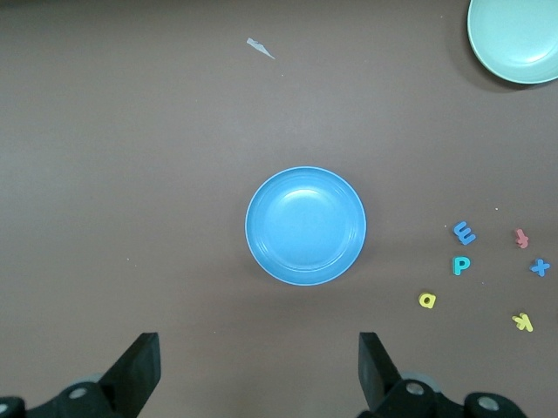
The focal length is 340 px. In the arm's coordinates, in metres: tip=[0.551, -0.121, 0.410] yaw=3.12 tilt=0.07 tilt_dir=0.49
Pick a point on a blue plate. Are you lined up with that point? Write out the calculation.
Blue plate: pixel (305, 215)
Going straight down, the gripper lands at: (290, 219)
Gap right in the image ≈ 0.026 m
Gap up in the image ≈ 0.007 m
Image right, in the arm's axes = (cos(yaw), sin(yaw)) = (cos(3.12), sin(3.12)) = (-1.000, 0.022)
Image up, in the arm's axes = (-sin(yaw), cos(yaw)) = (-0.022, -1.000)
Move = gap right * image right + gap up * image up = 0.026 * (-1.000, 0.022) + 0.007 * (-0.022, -1.000) = (-0.026, -0.006) m
Goal = tip + move = (0.551, -0.121) + (-0.026, -0.006) = (0.525, -0.127) m
Length of the move = sqrt((-0.026)^2 + (-0.006)^2) = 0.027 m
Lined up (within 0.02 m)? 0.027 >= 0.02, so no
